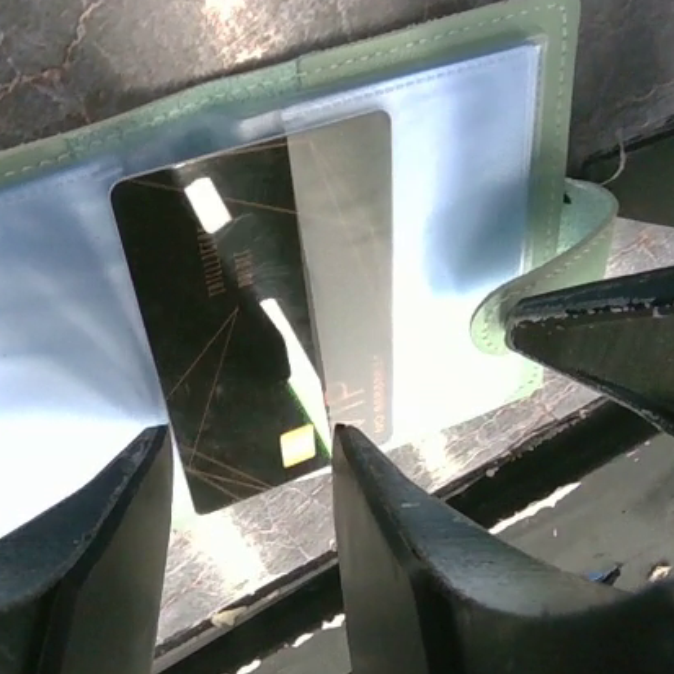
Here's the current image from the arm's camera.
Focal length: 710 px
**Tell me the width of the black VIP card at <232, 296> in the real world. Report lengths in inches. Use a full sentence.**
The real-world width of the black VIP card at <232, 296> is close to 2.1 in.

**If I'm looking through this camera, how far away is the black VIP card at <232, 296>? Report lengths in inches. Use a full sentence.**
The black VIP card at <232, 296> is at a depth of 5.6 in.

